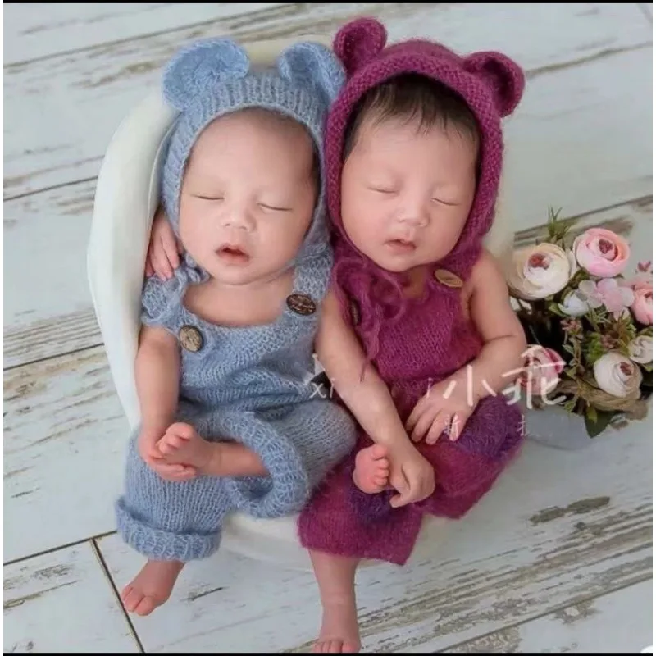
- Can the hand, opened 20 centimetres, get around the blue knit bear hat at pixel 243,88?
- yes
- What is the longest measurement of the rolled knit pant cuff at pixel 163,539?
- 7.6 centimetres
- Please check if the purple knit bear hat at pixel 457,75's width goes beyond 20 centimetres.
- no
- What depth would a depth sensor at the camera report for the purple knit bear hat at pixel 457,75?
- 108.1 centimetres
